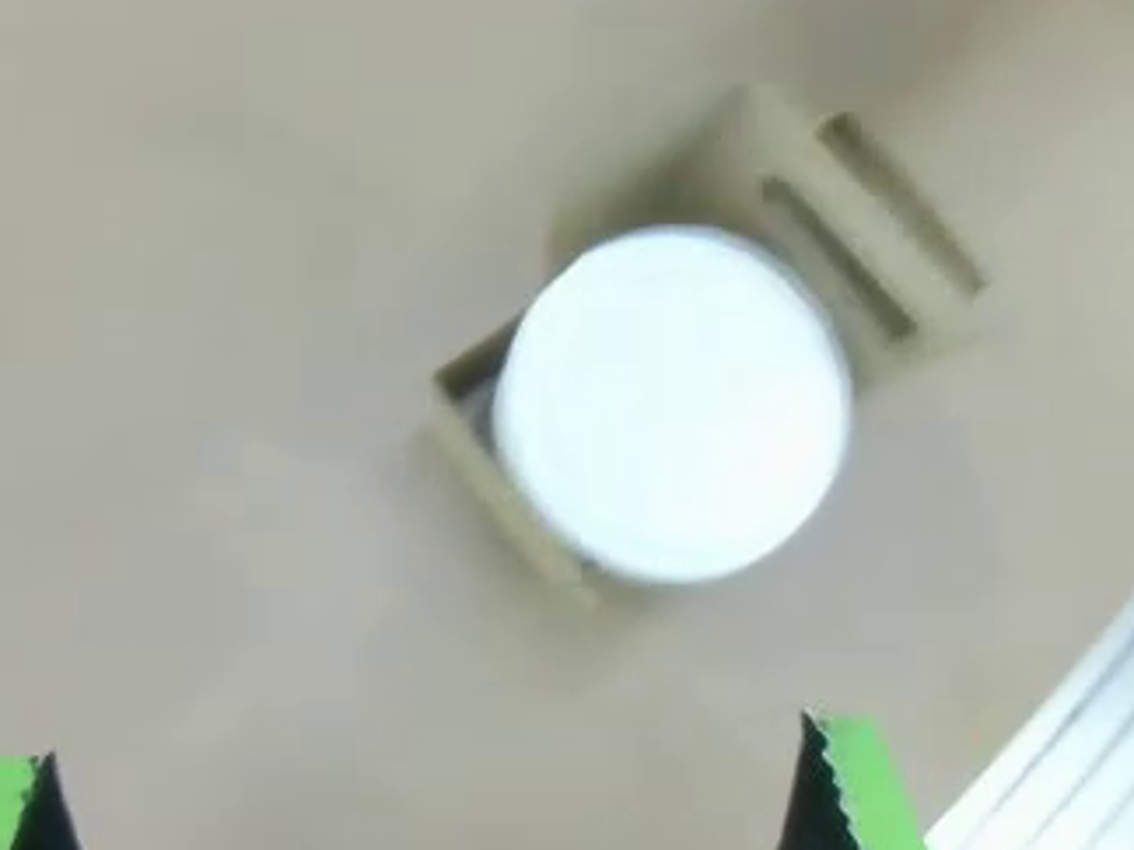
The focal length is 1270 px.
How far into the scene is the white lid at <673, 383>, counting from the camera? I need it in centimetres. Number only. 31.4
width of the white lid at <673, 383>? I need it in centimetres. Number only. 8.8
